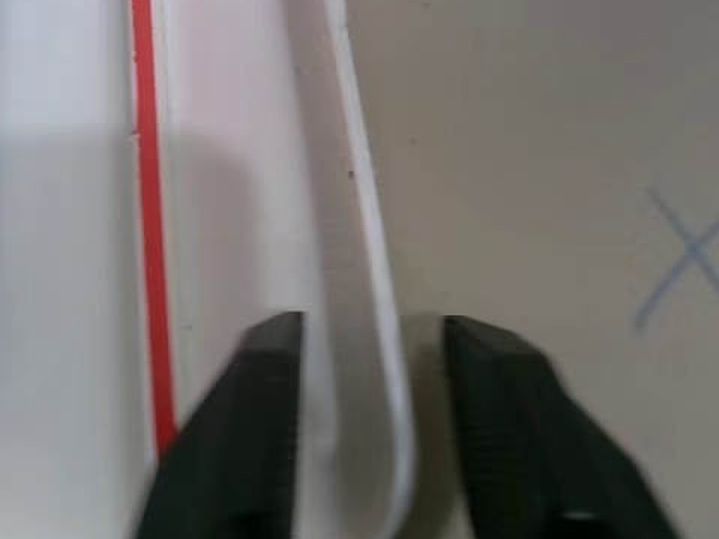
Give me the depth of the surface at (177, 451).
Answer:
around 6.8 cm
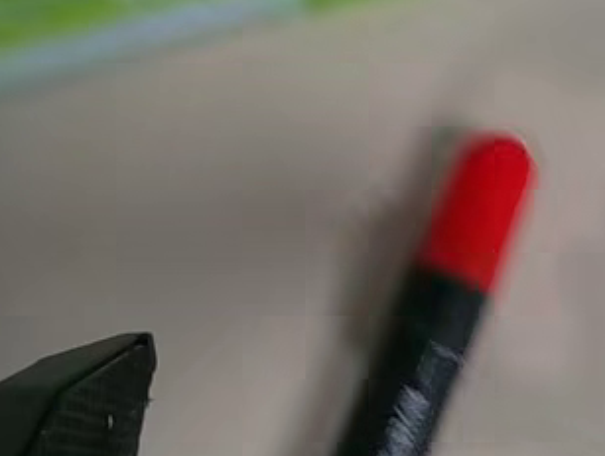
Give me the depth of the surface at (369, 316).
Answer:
around 16.2 cm
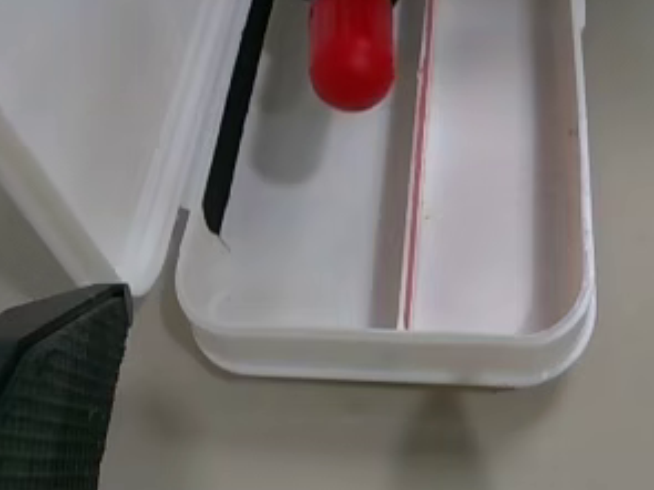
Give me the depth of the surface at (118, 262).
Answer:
around 13.8 cm
